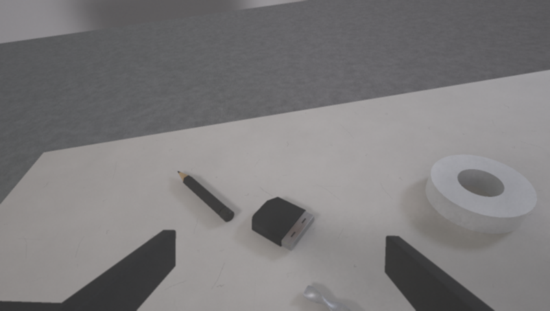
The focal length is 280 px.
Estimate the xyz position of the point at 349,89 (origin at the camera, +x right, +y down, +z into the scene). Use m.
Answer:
(0.484, -0.425, 1.809)

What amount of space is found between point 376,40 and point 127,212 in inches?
106.13

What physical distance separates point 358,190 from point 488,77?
2.026 meters

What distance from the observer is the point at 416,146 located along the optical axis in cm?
29.8

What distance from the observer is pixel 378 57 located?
7.183 ft

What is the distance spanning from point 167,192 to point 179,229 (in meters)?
0.053

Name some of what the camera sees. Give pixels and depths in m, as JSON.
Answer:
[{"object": "pencil", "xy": [207, 197], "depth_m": 0.255}, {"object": "plug", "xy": [281, 222], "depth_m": 0.223}]

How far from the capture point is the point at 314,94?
180.1cm

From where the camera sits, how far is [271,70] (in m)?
2.187

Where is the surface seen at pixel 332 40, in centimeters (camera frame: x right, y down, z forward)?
(53.7, -107.7, 262.2)

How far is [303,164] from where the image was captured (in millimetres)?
294

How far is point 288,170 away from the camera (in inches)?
11.37

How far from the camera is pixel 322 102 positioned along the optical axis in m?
1.717

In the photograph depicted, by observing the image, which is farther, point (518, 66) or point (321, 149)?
point (518, 66)

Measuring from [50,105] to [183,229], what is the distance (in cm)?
248.0

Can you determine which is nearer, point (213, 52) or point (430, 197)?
point (430, 197)

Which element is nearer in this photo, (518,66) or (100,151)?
(100,151)

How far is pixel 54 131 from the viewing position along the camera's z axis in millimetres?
1757
